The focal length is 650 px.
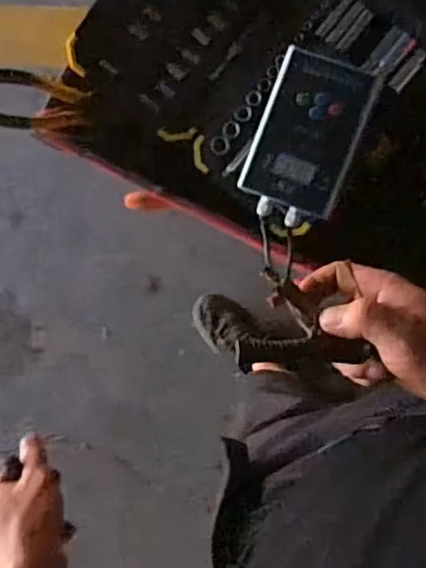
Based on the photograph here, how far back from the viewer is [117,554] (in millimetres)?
1478

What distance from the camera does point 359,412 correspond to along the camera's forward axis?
580 mm

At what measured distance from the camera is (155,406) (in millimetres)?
1497

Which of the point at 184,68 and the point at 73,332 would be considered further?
the point at 73,332

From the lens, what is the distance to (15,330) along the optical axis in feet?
5.12

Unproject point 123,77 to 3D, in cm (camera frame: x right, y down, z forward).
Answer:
(-9.1, -21.2, 66.3)

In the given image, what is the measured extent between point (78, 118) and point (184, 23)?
0.15 meters

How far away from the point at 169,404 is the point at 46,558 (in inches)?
36.26

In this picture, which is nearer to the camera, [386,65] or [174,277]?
[386,65]

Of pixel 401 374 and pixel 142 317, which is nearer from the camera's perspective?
pixel 401 374

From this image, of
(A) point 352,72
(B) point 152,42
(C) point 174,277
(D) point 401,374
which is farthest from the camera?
(C) point 174,277

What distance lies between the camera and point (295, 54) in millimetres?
589

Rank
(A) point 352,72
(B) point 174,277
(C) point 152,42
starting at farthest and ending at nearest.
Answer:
(B) point 174,277
(C) point 152,42
(A) point 352,72

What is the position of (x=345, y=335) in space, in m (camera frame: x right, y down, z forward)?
(0.084, 0.032, 0.404)

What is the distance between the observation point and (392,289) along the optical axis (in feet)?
1.37

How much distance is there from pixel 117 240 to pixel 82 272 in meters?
0.12

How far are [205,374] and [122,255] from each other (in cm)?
33.1

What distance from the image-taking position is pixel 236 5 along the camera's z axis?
0.64 metres

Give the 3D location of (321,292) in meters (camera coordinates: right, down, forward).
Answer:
(0.074, 0.006, 0.440)

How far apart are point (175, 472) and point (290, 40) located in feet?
3.50

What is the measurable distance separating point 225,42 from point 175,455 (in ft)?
3.39

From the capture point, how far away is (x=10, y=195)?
1.52 m

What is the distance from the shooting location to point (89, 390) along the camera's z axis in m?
1.54
